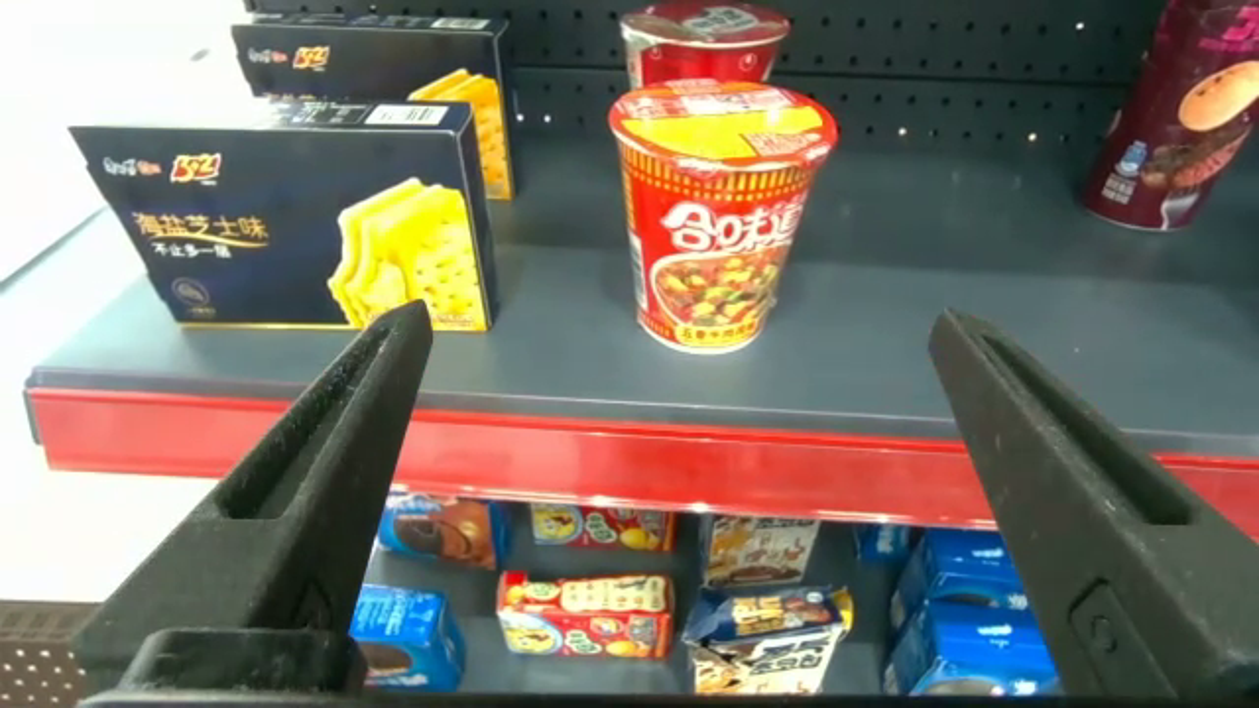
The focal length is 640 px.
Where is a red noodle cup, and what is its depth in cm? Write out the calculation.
Pixel: (693, 38)
Edge pixels: (627, 45), (782, 38)
Apparent span = sqrt((782 - 627)**2 + (45 - 38)**2) = 155 px
Actual span ~ 8.4 cm
Depth = focal length * actual span / apparent span = 640 * 8.4 / 155 = 34.7 cm
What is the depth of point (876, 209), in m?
0.40
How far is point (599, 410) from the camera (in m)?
0.28
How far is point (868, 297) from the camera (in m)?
0.34
